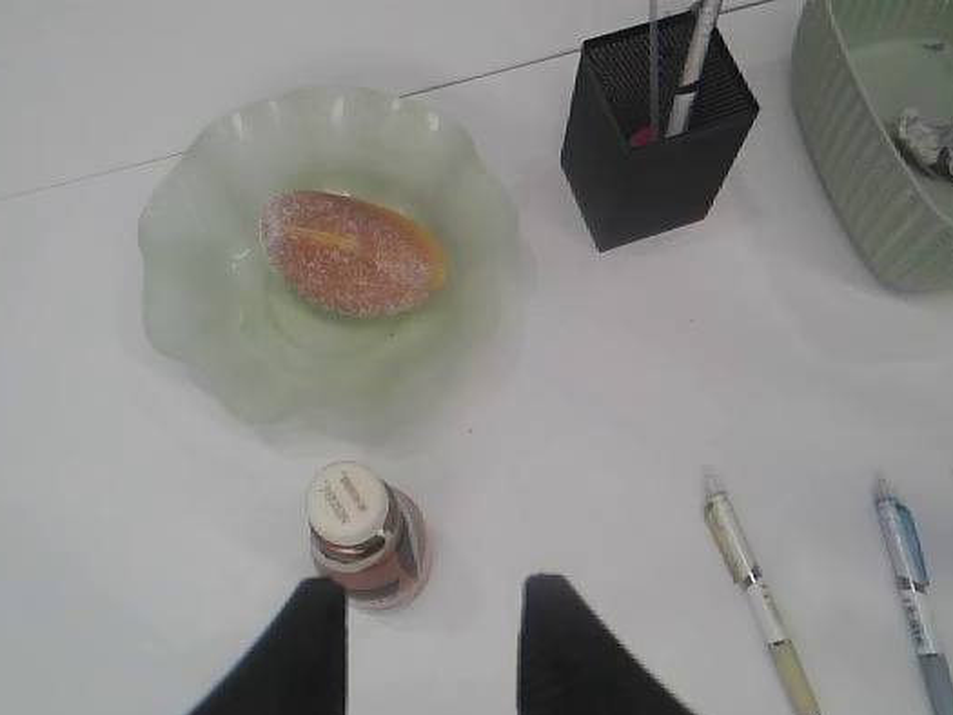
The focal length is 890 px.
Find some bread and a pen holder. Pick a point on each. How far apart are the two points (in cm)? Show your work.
Bread: at (351, 254), depth ≈ 49.9 cm
Pen holder: at (638, 191), depth ≈ 49.8 cm
Offset across the image ≈ 16.3 cm
Depth offset = 49.9 - 49.8 = 0.1 cm
Straight-line distance = √(offset across the image² + depth offset²) = √(16.3² + 0.1²) = 16.3 cm
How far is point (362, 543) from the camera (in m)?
0.36
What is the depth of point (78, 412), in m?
0.54
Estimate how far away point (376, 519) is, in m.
0.35
